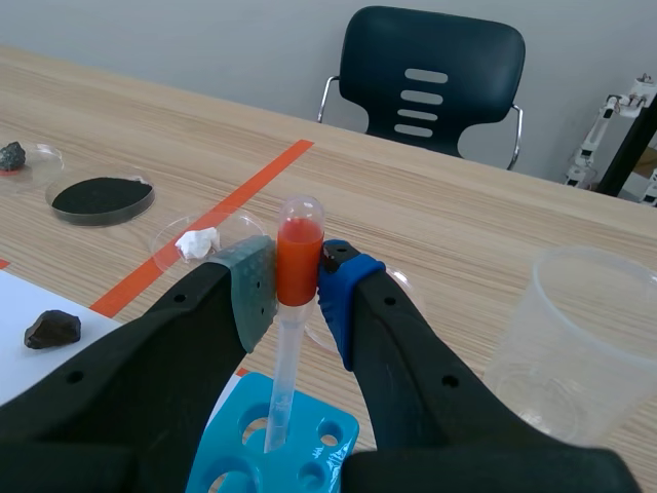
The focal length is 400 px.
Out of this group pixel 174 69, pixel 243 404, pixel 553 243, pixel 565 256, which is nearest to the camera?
pixel 243 404

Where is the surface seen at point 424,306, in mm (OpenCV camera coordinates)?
(67, 47, 301)

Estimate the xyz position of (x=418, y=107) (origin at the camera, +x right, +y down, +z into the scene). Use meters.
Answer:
(0.224, -0.369, 1.078)

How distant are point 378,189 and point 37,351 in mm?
321

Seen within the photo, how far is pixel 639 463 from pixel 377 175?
0.329 metres

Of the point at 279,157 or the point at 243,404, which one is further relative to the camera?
the point at 279,157

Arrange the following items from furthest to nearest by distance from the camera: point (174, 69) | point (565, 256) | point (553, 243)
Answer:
1. point (174, 69)
2. point (553, 243)
3. point (565, 256)

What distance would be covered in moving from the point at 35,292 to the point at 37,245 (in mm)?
55

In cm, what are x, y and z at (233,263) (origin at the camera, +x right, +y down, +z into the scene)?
(-2.5, 0.5, 9.8)

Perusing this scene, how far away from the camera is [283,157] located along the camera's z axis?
466mm

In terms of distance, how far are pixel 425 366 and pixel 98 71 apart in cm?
75.1

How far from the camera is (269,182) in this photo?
0.421 meters

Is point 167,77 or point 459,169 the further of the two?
point 167,77

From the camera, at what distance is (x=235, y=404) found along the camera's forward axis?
0.496 feet

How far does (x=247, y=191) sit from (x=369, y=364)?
0.337 metres

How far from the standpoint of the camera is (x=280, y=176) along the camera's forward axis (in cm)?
43.3

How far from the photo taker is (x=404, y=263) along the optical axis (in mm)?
339

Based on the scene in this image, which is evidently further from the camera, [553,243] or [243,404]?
[553,243]

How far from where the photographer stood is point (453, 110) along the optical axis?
106.5cm

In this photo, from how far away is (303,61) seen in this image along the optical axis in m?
1.167

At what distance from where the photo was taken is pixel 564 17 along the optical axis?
4.127 feet

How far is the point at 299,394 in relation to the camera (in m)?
0.158

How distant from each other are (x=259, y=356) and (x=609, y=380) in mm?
187
